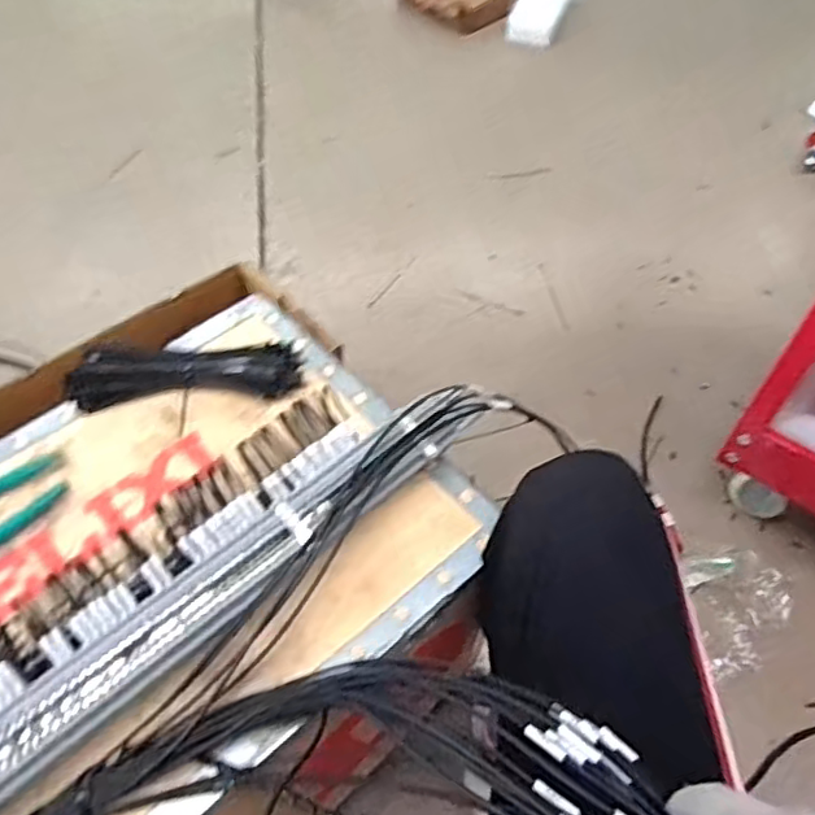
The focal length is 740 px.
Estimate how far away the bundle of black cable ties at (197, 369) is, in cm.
59.6
